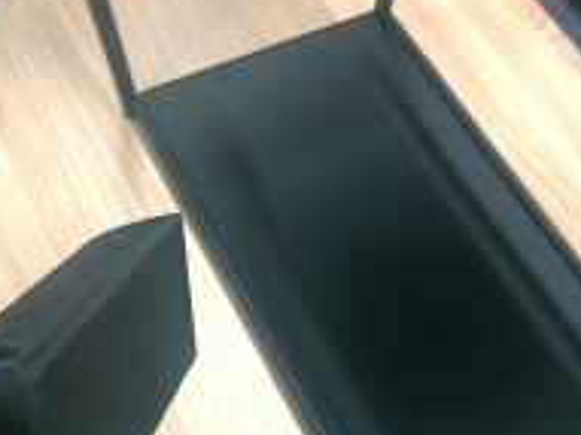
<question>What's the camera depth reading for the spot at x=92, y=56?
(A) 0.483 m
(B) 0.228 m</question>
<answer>(A)</answer>
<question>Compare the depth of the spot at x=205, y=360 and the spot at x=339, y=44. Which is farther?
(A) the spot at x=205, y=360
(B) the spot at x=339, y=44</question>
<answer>(B)</answer>
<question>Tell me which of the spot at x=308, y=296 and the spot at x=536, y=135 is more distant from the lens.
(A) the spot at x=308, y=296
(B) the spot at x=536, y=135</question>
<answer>(B)</answer>
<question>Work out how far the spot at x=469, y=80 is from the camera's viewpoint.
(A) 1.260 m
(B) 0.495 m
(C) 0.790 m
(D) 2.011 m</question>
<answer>(B)</answer>
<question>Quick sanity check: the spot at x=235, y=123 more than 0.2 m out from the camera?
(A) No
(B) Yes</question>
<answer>(B)</answer>
